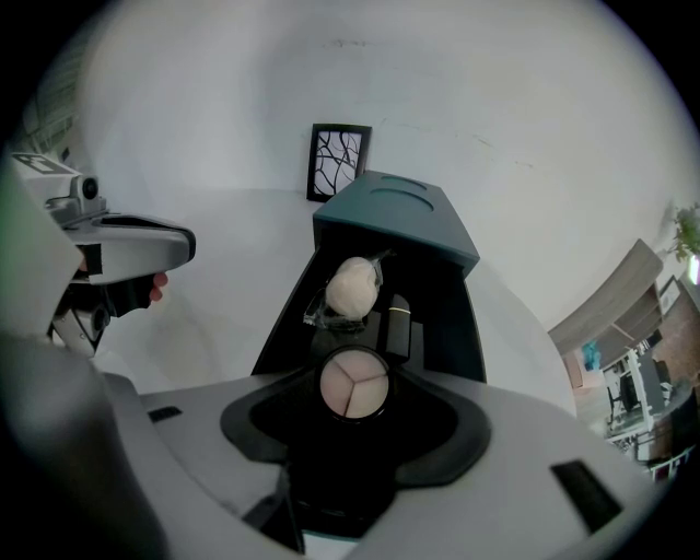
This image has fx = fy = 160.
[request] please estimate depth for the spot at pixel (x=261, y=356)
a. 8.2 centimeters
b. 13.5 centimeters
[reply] a
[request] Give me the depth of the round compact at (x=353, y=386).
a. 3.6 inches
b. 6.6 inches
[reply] a
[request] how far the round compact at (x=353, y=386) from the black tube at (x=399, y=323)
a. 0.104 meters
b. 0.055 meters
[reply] b
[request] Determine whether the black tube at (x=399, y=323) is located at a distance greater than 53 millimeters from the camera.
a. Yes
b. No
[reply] a
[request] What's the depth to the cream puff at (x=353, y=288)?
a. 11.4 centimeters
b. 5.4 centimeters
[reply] a
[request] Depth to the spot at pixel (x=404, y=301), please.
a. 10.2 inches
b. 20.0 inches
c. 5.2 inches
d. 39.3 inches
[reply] c
